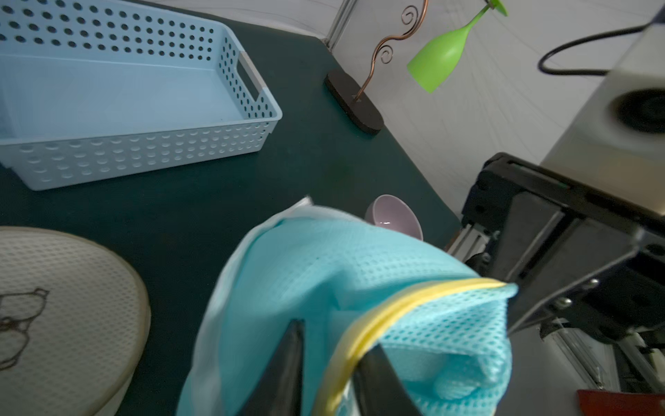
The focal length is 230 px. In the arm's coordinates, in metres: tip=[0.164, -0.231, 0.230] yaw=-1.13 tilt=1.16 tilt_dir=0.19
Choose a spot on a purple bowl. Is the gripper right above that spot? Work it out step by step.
Purple bowl: at (392, 216)
Going straight down, the gripper lands at: (328, 333)
Gap right in the picture ≈ 0.247 m
Gap up in the picture ≈ 0.231 m
Picture right, in the arm's axes = (cos(yaw), sin(yaw)) = (cos(-1.13), sin(-1.13)) = (0.427, -0.904)
Picture up, in the arm's axes = (-sin(yaw), cos(yaw)) = (0.904, 0.427)
Move = gap right × picture right + gap up × picture up = 0.247 × (0.427, -0.904) + 0.231 × (0.904, 0.427) = (0.314, -0.125) m
New position = tip + move = (0.164, -0.231) + (0.314, -0.125) = (0.478, -0.356) m
Distance to move = √(0.314² + (-0.125)²) = 0.338 m
Lined up (within 0.02 m)? 0.338 ≥ 0.02, so no
